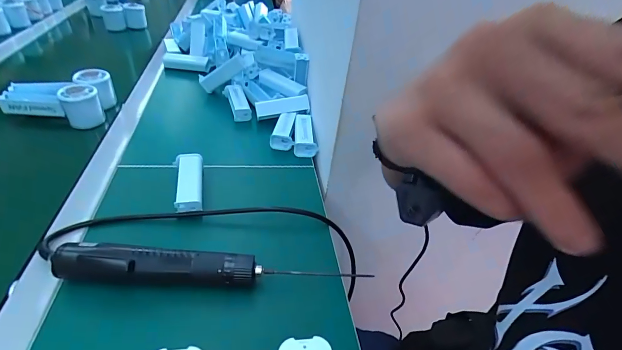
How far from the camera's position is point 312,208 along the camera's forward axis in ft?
2.20

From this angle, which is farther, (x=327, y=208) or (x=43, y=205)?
(x=43, y=205)

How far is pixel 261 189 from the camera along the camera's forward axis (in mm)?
627

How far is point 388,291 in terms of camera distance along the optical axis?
56.1cm

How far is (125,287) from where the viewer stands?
13.43 inches

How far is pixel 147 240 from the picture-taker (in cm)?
42.2

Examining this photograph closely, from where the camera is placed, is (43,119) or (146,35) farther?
(146,35)

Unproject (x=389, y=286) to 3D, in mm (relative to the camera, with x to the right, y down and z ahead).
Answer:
(133, 189, 560)

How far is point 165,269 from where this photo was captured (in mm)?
341

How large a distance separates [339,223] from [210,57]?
0.58m

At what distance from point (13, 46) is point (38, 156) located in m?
0.54

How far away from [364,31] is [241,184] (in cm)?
35.8

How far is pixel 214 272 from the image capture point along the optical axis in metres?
0.34

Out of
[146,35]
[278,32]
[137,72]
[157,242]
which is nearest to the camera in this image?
[157,242]

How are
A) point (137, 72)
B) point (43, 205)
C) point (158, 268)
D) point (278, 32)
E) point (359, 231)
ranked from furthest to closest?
1. point (137, 72)
2. point (278, 32)
3. point (43, 205)
4. point (359, 231)
5. point (158, 268)

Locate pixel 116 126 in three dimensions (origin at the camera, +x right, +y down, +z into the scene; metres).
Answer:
(-0.402, -0.100, 0.685)

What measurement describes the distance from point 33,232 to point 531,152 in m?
0.85

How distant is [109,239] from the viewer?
0.41 m

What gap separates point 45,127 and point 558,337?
0.77 m

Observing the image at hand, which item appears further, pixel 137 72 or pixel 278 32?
pixel 137 72

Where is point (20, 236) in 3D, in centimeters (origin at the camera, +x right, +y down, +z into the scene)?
(-57.3, 12.1, 65.4)

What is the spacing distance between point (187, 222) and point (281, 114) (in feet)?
0.94

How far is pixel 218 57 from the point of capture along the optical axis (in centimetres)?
78.8
